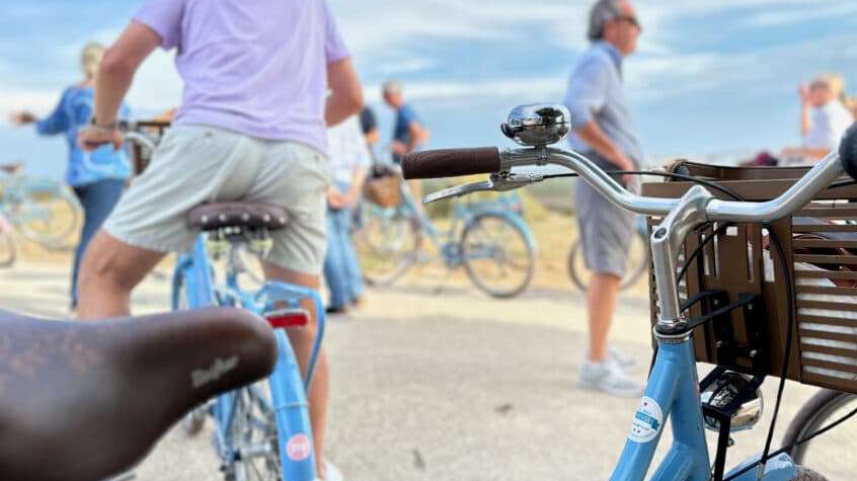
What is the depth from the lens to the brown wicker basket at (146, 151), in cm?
328.9
